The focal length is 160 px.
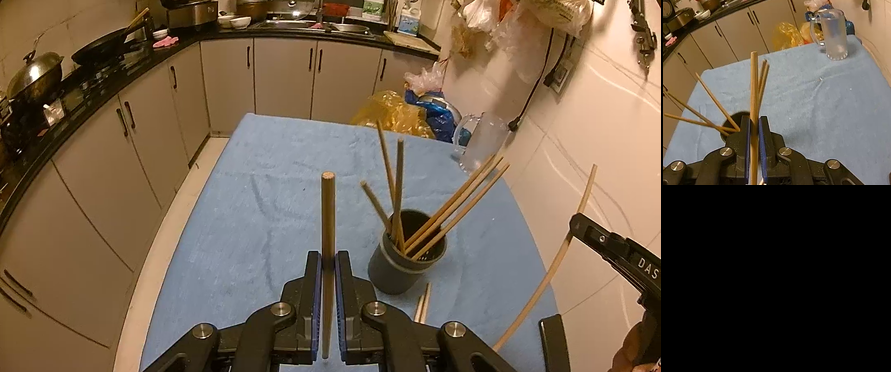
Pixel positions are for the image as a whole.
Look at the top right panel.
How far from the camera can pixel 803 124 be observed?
1.226ft

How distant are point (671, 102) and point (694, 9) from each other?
4.460 ft

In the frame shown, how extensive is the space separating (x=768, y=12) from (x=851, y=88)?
120.6 centimetres

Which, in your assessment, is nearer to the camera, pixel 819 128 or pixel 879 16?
pixel 819 128

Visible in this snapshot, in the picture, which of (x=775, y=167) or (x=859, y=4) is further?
(x=859, y=4)

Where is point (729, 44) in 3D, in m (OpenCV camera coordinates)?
(-0.491, -0.513, 1.558)

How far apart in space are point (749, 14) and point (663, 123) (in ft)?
4.02

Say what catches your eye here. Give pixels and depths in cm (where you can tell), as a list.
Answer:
- blue-covered table (831,107): 38.0 cm
- frosted glass mug (834,36)

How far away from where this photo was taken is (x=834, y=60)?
1.612 ft

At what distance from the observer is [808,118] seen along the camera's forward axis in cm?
38.0

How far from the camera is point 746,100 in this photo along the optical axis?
487mm

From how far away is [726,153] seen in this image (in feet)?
0.26

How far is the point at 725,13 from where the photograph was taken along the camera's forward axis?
4.294 ft

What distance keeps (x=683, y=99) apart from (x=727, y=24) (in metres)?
0.85

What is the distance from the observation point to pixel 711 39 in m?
1.50

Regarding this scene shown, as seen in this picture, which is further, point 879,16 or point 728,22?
point 728,22

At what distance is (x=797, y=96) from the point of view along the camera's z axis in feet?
1.44

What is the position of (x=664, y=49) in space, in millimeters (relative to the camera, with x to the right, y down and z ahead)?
(-1095, -418, 1212)
